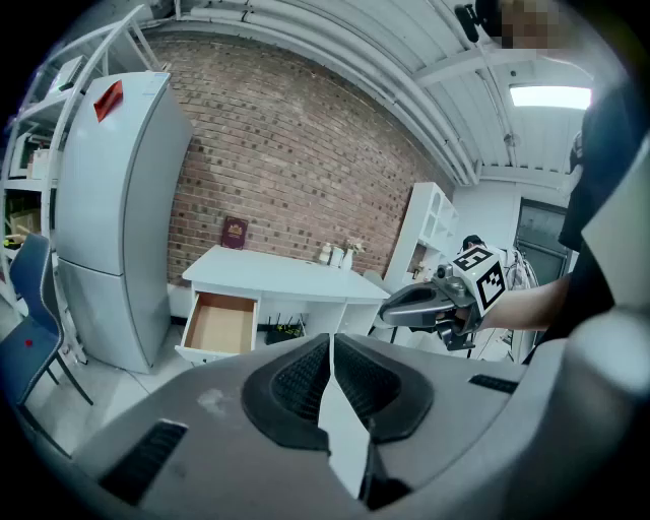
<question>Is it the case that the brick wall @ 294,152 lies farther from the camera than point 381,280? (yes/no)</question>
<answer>no</answer>
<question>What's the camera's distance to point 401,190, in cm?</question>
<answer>158.6cm</answer>
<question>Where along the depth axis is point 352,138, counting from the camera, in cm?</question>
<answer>116.8cm</answer>
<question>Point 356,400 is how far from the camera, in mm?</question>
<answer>73mm</answer>
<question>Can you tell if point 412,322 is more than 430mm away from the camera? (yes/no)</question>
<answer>no</answer>
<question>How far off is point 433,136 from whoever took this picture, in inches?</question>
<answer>51.7in</answer>
